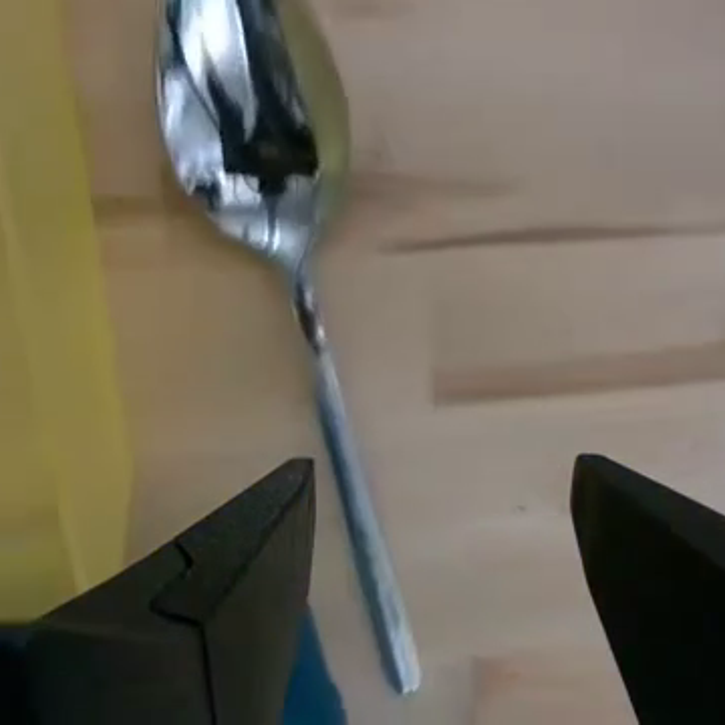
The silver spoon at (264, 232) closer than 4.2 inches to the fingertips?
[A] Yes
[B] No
A
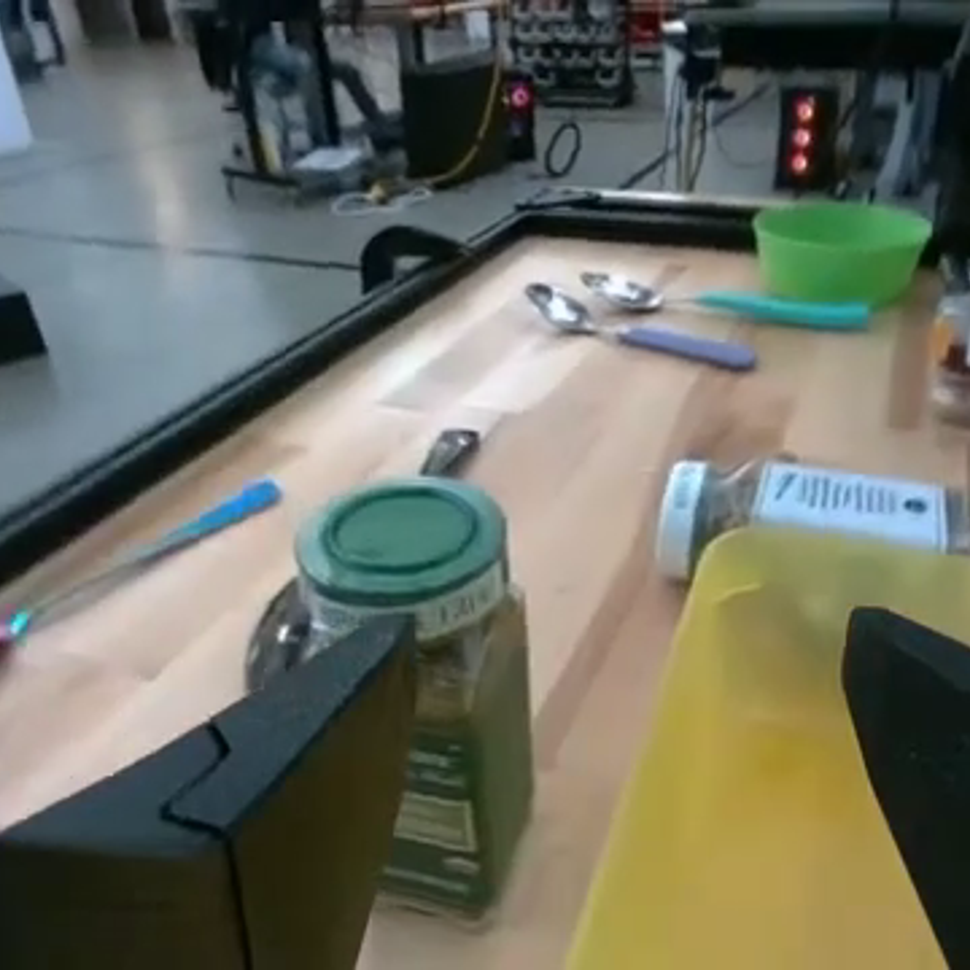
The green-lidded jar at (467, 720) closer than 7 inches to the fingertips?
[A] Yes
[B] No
A
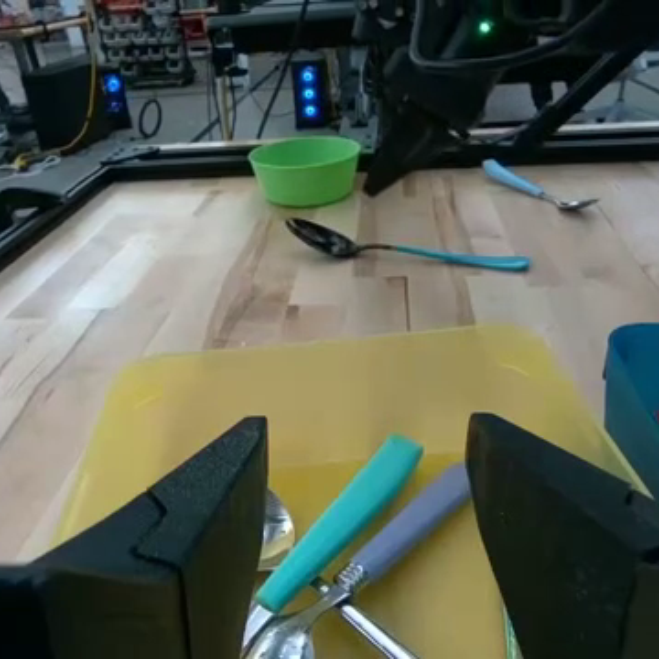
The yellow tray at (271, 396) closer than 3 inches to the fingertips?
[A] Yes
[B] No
B
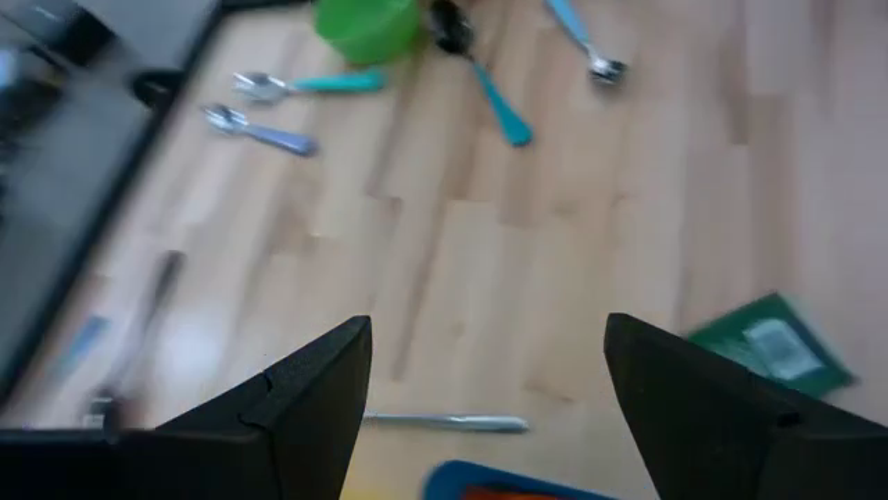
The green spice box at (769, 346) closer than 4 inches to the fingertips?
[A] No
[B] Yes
A
